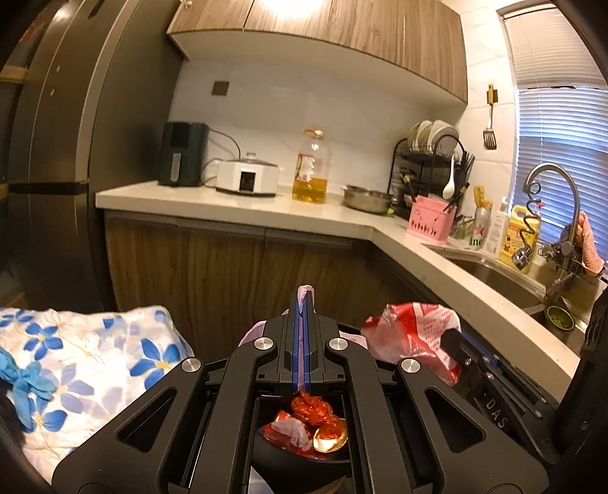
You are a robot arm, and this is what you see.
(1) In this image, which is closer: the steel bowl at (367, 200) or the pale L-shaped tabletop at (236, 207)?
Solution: pale L-shaped tabletop
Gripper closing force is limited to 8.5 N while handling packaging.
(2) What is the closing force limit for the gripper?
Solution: The gripper's closing force is limited to 8.5 N.
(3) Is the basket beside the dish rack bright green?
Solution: No, it's pink.
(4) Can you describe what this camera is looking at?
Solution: It is a kitchen with wood-look cabinets and a pale counter that holds small appliances, a dish rack and a sink. A black gripper reaches in from the bottom, with red and white plastic packaging near it. A white cloth with blue flowers covers a surface at the lower left.
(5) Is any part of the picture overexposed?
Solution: Yes, a bright glare on the upper cabinets.
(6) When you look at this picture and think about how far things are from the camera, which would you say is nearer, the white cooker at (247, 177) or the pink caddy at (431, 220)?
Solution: pink caddy
